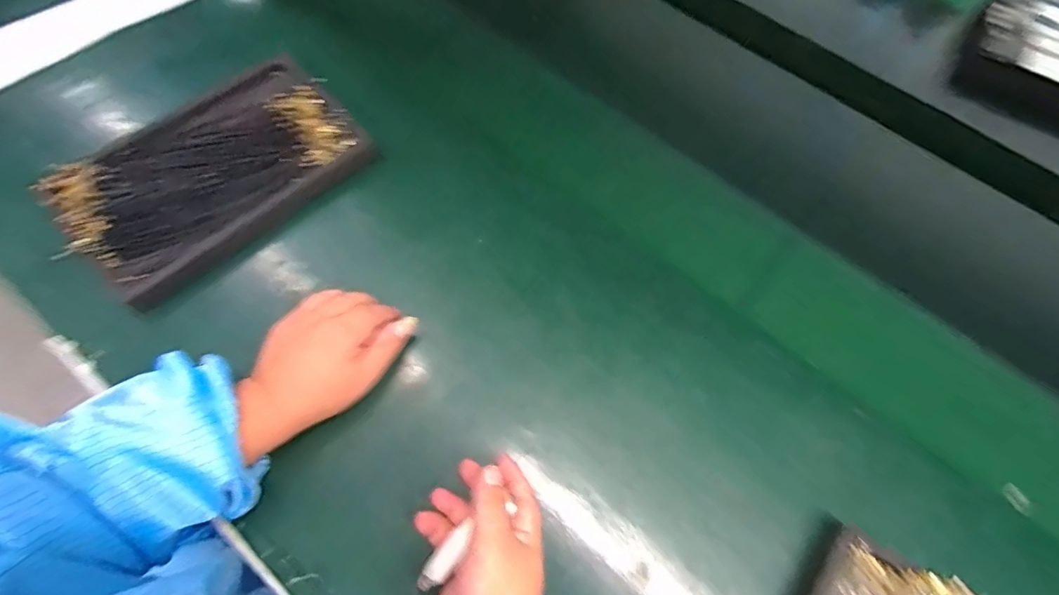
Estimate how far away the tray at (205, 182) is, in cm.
46.1
